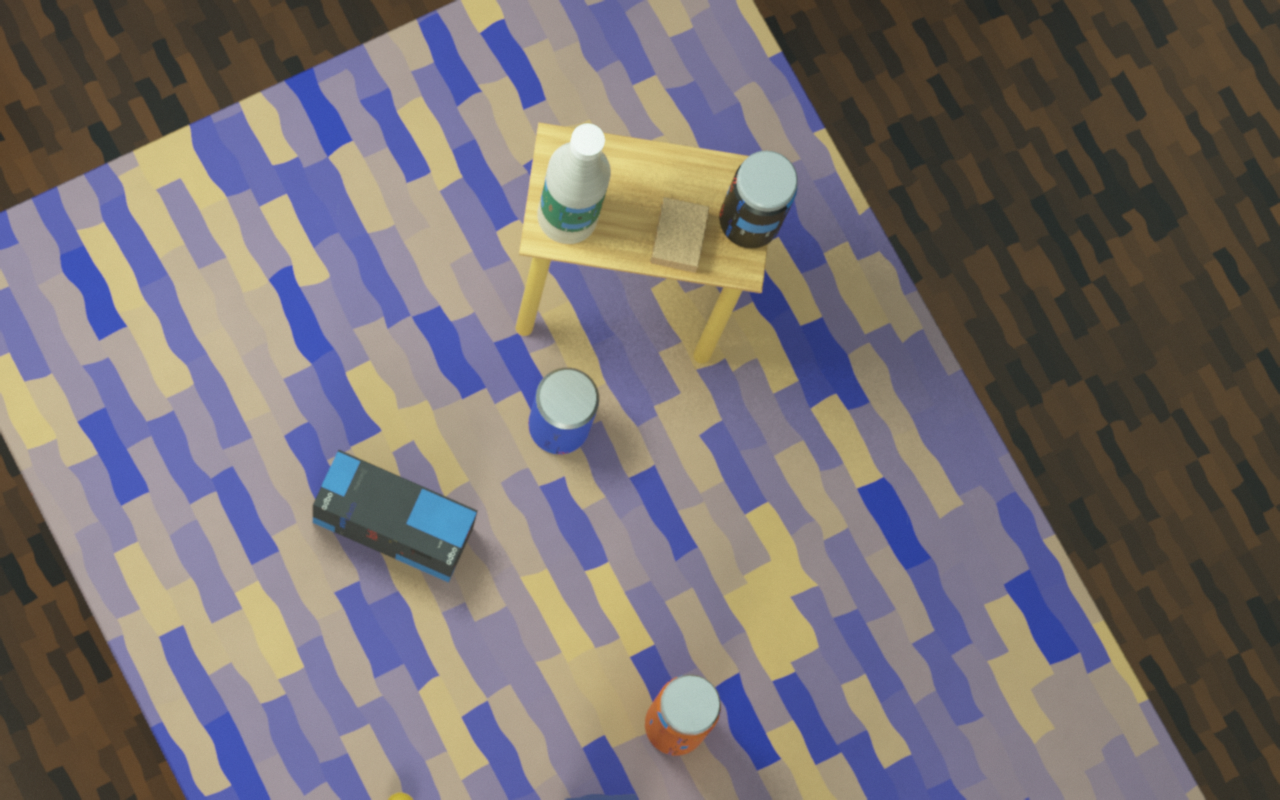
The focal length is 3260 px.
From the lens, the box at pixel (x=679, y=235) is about 10.5 feet away.
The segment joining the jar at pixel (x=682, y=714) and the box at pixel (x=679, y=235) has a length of 1.6 feet.
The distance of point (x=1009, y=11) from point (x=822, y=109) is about 1.0 feet.
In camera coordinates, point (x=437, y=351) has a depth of 11.5 feet.
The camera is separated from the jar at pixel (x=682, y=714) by 10.8 feet.
